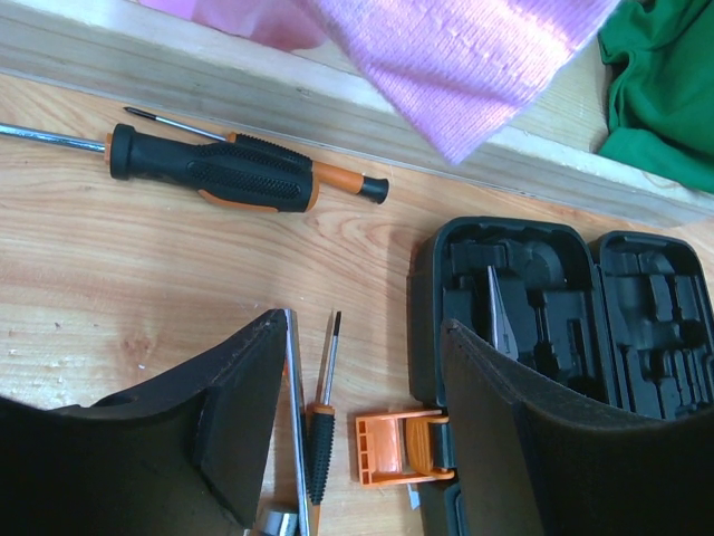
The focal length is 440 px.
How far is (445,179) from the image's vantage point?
11.81 inches

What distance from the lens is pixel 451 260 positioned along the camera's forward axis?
0.257 metres

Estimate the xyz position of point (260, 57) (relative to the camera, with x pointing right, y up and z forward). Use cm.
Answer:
(-4.6, 9.5, 19.2)

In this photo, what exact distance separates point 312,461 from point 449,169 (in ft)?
0.635

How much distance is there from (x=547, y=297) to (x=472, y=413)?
8.16 inches

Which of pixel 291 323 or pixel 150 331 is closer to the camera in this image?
pixel 150 331

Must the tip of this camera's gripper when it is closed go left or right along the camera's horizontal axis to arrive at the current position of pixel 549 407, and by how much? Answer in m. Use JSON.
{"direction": "right", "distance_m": 0.033}

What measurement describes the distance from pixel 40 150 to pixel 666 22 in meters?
0.502

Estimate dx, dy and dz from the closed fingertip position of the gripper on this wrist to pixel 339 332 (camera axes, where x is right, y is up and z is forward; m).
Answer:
(-0.013, -0.015, 0.093)

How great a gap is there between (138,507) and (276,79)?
18.0 cm

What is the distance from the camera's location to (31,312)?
0.179 meters

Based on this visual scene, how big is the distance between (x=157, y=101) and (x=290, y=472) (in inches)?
7.60

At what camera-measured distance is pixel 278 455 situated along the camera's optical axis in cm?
21.5

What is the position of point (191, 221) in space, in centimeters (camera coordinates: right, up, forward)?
(-8.6, 2.5, 21.6)

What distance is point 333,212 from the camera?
254mm

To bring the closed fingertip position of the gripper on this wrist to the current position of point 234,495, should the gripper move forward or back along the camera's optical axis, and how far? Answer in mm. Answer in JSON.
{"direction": "back", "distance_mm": 54}

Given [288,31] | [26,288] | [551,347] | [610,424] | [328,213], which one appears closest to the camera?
[610,424]

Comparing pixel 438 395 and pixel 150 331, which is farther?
pixel 438 395

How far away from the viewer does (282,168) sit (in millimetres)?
214

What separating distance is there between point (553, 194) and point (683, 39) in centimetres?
21.2

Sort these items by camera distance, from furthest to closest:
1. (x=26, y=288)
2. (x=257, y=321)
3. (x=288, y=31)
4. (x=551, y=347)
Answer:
(x=551, y=347) > (x=288, y=31) > (x=26, y=288) > (x=257, y=321)

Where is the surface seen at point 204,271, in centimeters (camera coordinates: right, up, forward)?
(-7.8, 0.0, 21.4)

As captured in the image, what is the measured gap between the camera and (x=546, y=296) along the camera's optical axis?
11.25 inches

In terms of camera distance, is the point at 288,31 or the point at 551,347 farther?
the point at 551,347

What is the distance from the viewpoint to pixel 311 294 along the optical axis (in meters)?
0.239

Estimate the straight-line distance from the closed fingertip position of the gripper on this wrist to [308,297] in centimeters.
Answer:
9.3

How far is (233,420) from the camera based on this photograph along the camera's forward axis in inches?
3.65
